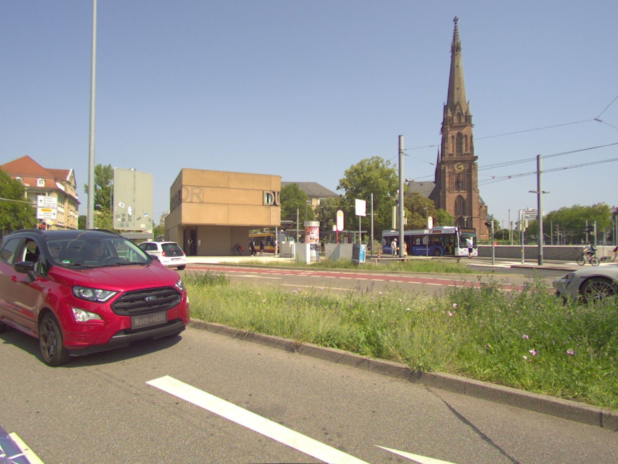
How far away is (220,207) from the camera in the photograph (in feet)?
112

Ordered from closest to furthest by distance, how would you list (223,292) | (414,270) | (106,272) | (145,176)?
(106,272), (223,292), (145,176), (414,270)

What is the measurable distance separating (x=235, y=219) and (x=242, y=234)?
454 centimetres

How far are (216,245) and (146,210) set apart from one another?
27.0m

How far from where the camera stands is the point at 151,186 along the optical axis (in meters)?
11.0

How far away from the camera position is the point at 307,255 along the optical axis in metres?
22.0

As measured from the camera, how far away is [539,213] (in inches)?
1032

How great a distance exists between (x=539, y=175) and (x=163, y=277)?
27573 millimetres

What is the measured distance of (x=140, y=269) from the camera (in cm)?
512

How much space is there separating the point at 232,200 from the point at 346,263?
1795cm

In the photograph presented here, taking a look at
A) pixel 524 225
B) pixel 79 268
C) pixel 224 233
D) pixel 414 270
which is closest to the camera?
pixel 79 268

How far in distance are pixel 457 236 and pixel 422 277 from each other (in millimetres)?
21842

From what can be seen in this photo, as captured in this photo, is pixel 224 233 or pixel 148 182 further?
pixel 224 233

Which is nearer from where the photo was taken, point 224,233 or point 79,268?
point 79,268

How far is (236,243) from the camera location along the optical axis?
38.6 metres

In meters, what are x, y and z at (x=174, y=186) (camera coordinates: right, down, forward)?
(-13.66, -4.48, 38.42)

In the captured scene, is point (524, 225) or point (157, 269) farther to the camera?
point (524, 225)

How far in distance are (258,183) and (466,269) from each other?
22.4 meters

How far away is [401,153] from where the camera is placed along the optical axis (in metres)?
21.3

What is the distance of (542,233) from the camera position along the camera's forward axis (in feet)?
85.8

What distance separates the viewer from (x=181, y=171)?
33161 millimetres

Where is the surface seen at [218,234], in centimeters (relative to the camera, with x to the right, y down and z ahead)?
(-891, 25, 3743)

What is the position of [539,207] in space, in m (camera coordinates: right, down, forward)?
(15.16, -1.57, 26.22)
